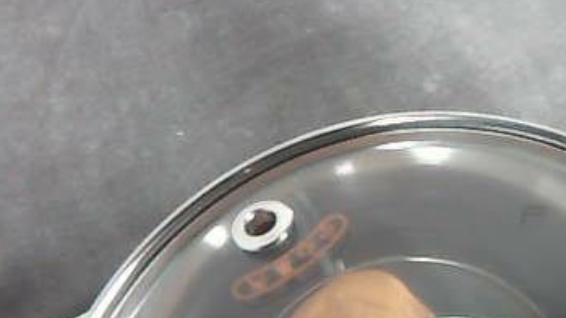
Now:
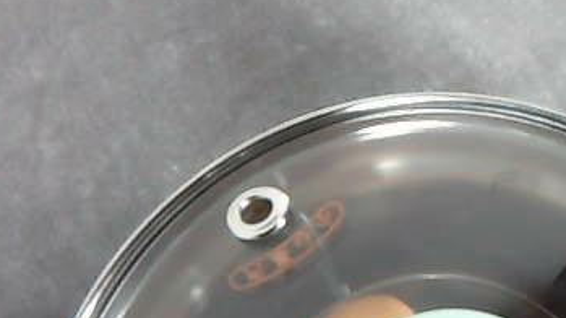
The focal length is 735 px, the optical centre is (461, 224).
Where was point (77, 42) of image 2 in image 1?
[93, 4]
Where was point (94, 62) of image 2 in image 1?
[109, 24]
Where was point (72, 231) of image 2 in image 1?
[75, 184]
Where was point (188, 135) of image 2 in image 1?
[195, 103]
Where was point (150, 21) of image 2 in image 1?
out of view
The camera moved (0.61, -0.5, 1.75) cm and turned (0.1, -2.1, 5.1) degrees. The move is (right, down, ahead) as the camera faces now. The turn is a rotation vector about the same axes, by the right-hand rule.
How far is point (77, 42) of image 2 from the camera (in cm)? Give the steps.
In image 1: (93, 4)
Lens distortion: small
Corrected for the turn = (93, 4) rotated by (-0.1, 2.1, -5.1) degrees = (109, 41)
Disparity in x = 109 − 77 = 32 px
Pixels from centre = 109 − 461 = -352 px
Depth = (focal length × move right − pixels from centre × move ahead) / disparity = (735 × 0.61 − (-352) × 1.75) / 32 = (448.35 − (-616)) / 32 = 1064.35 / 32 = 33.3 cm
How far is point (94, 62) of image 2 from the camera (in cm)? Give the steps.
In image 1: (109, 24)
Lens distortion: small
Corrected for the turn = (109, 24) rotated by (-0.1, 2.1, -5.1) degrees = (126, 59)
Disparity in x = 126 − 94 = 32 px
Pixels from centre = 126 − 461 = -335 px
Depth = (focal length × move right − pixels from centre × move ahead) / disparity = (735 × 0.61 − (-335) × 1.75) / 32 = (448.35 − (-586.25)) / 32 = 1034.6 / 32 = 32.3 cm
